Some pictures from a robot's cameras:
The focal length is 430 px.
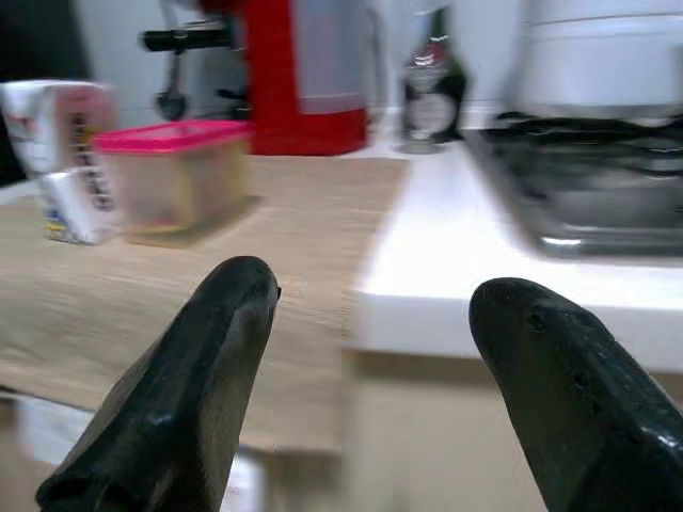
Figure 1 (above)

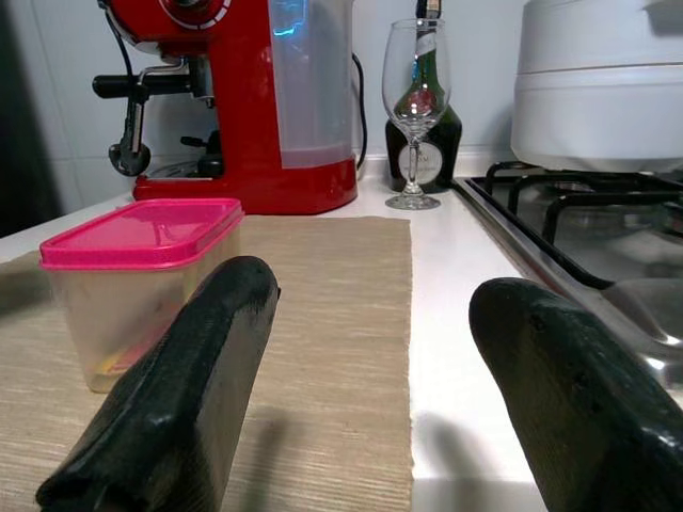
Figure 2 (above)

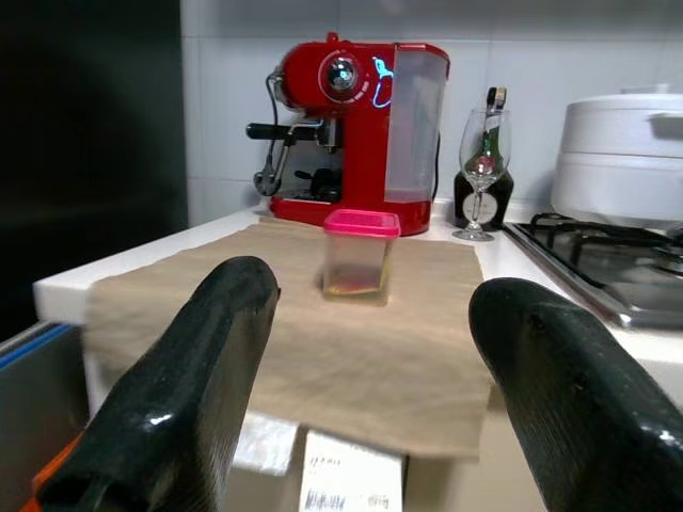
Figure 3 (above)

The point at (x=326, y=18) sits 82 centimeters from the camera.
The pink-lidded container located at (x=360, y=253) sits 36 centimeters from the camera.
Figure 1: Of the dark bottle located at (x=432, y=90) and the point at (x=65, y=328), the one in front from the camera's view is the point at (x=65, y=328).
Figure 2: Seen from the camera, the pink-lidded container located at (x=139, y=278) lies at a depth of 17 centimeters.
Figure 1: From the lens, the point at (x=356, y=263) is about 25 centimeters away.
